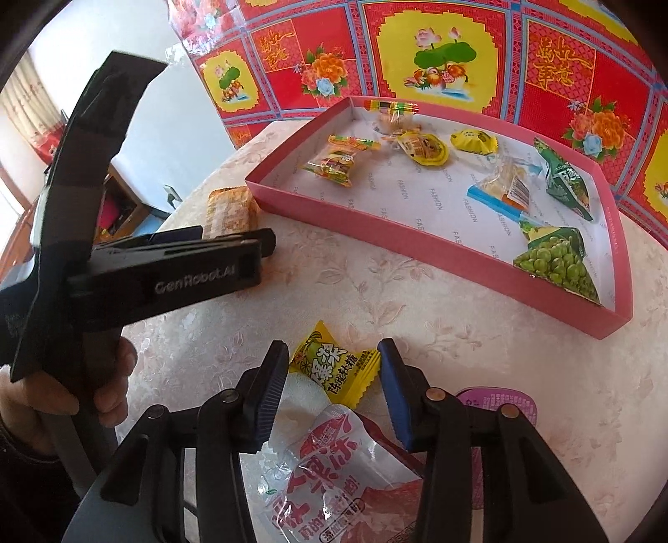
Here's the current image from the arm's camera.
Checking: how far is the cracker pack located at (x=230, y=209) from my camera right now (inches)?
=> around 7.1 in
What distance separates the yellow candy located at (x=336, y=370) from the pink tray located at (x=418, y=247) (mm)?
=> around 78 mm
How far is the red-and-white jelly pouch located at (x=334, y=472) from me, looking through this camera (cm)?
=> around 7.8 cm
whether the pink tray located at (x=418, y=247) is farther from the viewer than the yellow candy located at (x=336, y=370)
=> yep
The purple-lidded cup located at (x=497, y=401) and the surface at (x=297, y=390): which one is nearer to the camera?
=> the purple-lidded cup located at (x=497, y=401)
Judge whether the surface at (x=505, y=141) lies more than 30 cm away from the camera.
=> nope
